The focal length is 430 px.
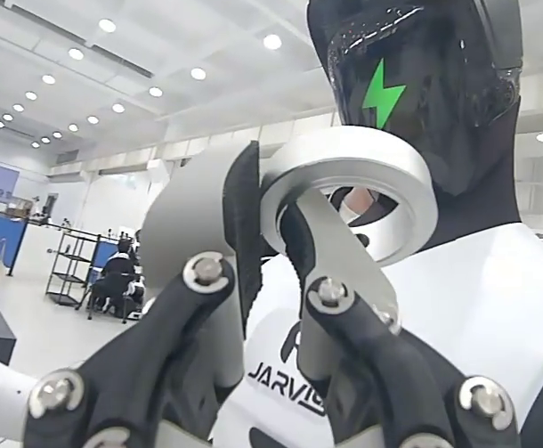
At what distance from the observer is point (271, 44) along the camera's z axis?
5251mm

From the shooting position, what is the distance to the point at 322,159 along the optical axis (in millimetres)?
109

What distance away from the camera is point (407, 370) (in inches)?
3.04

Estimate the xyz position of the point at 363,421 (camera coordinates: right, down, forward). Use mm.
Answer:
(17, 36, 80)

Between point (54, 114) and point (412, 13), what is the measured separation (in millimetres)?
8006

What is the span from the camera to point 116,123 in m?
7.549

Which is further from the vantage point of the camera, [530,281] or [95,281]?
[95,281]

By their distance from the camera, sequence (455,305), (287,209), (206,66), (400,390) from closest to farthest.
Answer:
1. (400,390)
2. (287,209)
3. (455,305)
4. (206,66)

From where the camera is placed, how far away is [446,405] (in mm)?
77

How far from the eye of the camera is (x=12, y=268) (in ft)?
18.896

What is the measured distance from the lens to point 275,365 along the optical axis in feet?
0.967

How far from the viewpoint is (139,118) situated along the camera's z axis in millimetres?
7601

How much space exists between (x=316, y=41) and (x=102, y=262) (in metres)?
5.898

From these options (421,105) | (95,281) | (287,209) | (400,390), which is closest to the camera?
(400,390)

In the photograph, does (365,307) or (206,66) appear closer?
(365,307)

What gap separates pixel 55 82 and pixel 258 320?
309.81 inches

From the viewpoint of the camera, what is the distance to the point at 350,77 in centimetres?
37.3

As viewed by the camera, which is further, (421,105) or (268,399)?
(421,105)

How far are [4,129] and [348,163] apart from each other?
8.182 m

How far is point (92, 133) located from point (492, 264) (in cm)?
799.5

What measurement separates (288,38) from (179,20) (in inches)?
57.63

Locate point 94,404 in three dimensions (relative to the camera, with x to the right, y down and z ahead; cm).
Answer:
(-2.9, 3.0, 7.2)

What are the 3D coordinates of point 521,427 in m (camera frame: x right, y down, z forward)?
(0.128, 0.104, 0.223)
